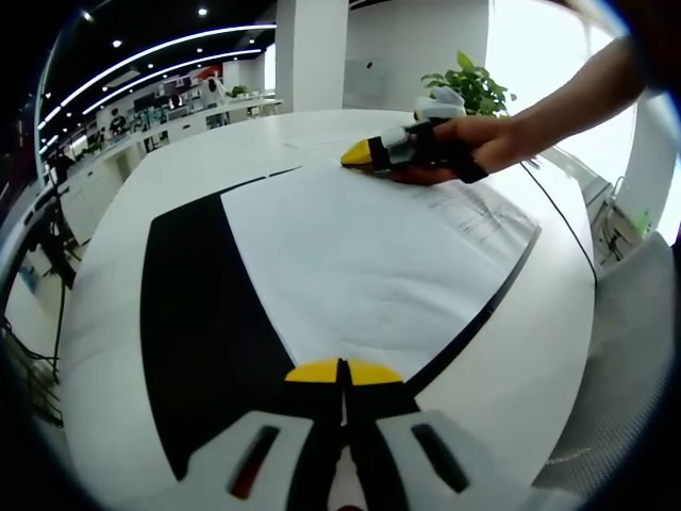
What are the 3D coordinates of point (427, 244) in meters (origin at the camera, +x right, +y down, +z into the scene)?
(0.076, -0.010, 0.193)

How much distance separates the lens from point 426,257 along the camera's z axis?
181mm

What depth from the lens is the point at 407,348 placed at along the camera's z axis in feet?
0.412

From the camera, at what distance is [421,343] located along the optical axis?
128 millimetres

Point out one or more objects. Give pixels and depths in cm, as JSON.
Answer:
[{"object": "potted plant", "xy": [468, 85], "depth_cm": 57.8}]

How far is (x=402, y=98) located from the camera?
232.0 centimetres

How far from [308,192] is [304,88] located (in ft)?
8.945

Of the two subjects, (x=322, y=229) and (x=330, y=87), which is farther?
(x=330, y=87)

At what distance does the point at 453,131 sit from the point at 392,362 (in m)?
0.252

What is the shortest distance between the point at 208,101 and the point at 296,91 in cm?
213.5

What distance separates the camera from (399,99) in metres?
2.358

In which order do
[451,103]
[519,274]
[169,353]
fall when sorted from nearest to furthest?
1. [169,353]
2. [519,274]
3. [451,103]

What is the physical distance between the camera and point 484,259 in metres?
0.180

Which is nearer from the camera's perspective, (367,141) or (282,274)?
(282,274)

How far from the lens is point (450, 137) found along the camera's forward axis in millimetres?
218

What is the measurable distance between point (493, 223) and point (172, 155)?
76.9 cm

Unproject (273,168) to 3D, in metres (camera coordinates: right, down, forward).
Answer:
(-0.110, -0.139, 0.327)

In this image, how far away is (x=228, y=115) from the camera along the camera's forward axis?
11.140 ft
